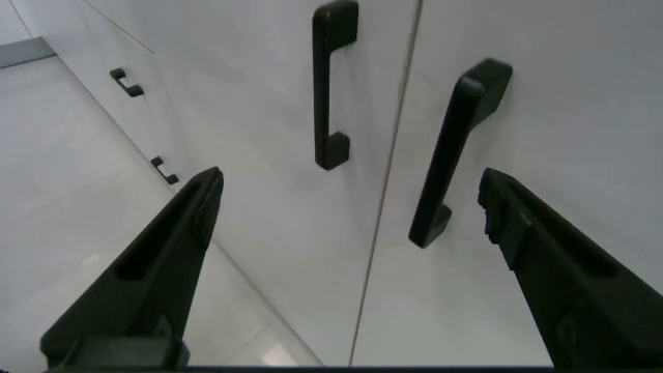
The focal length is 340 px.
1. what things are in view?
white cabinet doors, black handles, pale floor, gripper fingers
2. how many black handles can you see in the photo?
there are four black handles in view.
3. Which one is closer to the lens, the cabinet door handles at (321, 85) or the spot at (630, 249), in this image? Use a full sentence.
Between the cabinet door handles at (321, 85) and the spot at (630, 249), the one closer to the camera is the spot at (630, 249).
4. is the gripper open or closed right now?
it's open
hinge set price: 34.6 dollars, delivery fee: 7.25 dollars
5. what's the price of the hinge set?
the hinge set costs 34.6 dollars.
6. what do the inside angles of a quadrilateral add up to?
they add up to 360 degrees.
